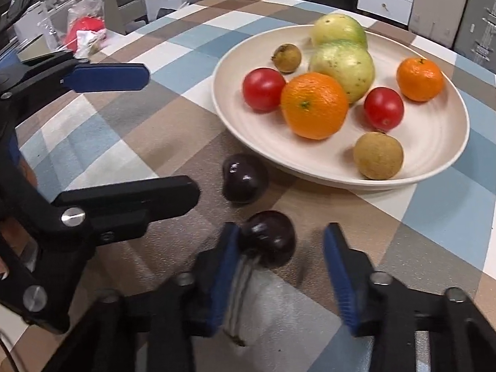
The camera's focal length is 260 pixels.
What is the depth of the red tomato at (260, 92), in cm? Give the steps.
Real size ≈ 3.3 cm
Opposite edges: (256, 111), (268, 67)
Apparent size = √((268 - 256)² + (111 - 67)²) = 46 px
Depth = focal length · real size / apparent size = 260 · 3.3 / 46 = 18.7 cm
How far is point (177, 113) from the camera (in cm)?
20.4
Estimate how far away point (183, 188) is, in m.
0.089
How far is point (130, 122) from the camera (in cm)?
20.0
